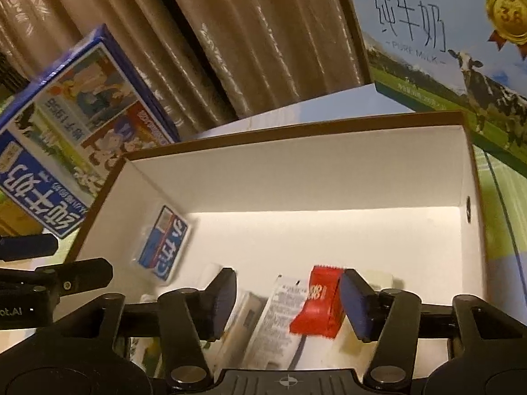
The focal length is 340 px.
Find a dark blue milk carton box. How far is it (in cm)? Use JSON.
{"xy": [62, 144], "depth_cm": 40.2}
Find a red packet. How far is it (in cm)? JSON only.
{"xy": [318, 308], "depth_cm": 26.3}
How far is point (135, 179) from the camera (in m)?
0.361
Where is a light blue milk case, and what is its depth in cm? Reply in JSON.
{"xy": [471, 40], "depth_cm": 23.7}
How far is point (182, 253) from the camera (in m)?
0.385
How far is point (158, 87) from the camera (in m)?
1.375
